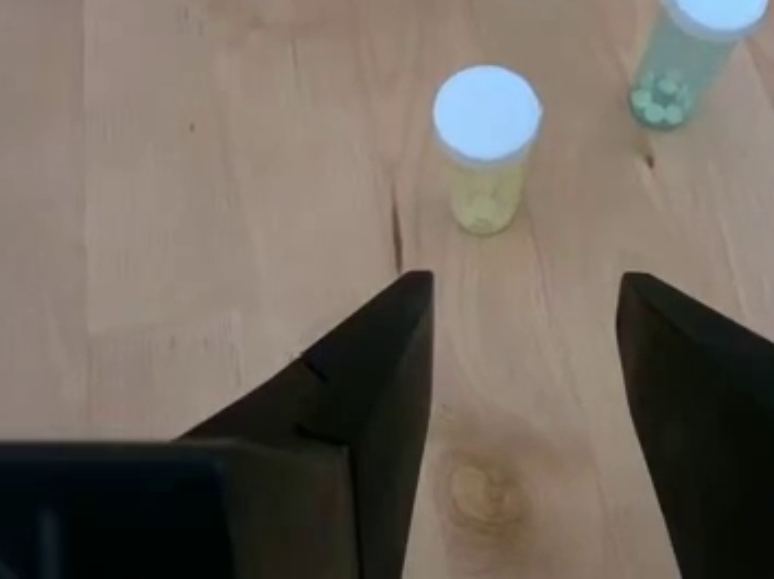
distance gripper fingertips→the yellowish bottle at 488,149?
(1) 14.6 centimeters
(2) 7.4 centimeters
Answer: (2)
